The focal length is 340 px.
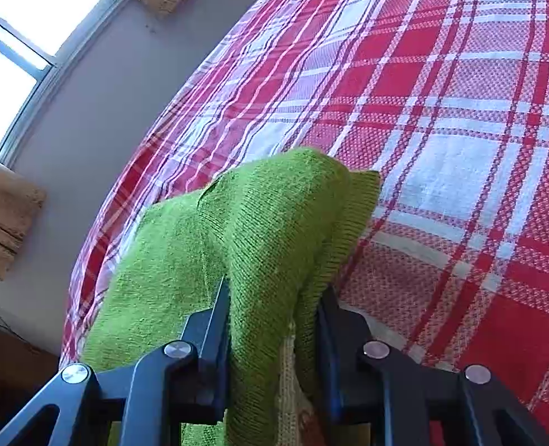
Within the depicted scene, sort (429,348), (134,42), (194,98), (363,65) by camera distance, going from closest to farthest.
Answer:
(429,348)
(363,65)
(194,98)
(134,42)

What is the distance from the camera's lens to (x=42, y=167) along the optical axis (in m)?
1.13

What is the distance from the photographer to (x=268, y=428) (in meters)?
0.08

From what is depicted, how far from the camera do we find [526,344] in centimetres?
8.3

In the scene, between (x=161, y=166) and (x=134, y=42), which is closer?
(x=161, y=166)

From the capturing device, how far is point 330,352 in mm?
82

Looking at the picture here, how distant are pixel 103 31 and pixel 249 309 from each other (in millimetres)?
1440

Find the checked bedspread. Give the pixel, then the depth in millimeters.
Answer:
(519,87), 119 millimeters

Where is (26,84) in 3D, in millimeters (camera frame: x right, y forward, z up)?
(-1043, 1072, 556)

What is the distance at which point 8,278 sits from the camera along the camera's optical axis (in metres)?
1.14

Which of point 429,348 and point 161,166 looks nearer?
point 429,348

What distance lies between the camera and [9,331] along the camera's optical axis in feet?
3.92

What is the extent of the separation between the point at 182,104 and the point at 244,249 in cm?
44.3

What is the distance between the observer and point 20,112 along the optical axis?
3.465ft

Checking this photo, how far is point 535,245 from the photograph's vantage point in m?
0.09

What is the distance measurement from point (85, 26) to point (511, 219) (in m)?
1.54

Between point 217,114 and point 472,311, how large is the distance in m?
0.33

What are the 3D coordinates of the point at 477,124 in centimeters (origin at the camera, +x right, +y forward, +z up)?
(9.2, 13.1, 4.3)
